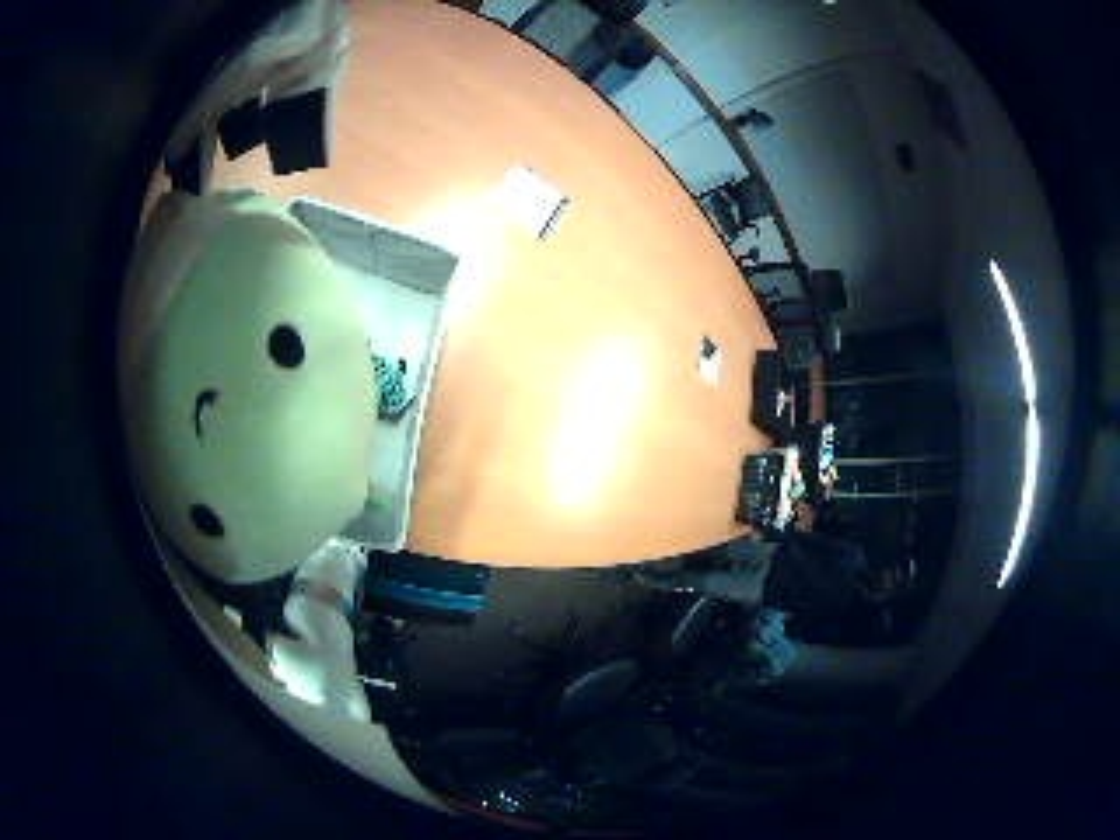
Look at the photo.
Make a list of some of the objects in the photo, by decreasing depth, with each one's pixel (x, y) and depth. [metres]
1. small white card: [708, 358], 0.932 m
2. small white card: [537, 204], 0.531 m
3. white plastic tray: [404, 281], 0.336 m

